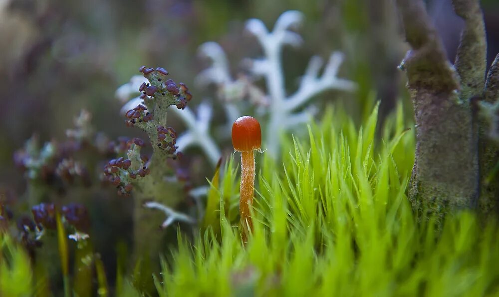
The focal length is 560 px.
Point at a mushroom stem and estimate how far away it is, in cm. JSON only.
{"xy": [247, 192], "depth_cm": 8.0}
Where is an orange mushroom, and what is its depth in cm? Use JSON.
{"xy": [246, 148], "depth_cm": 7.8}
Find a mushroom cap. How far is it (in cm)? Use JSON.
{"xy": [246, 134], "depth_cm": 7.7}
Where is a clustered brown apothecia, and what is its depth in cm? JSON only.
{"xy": [124, 169], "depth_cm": 8.4}
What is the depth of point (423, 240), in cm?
7.3
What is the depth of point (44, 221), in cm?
8.6
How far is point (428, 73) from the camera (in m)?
0.07
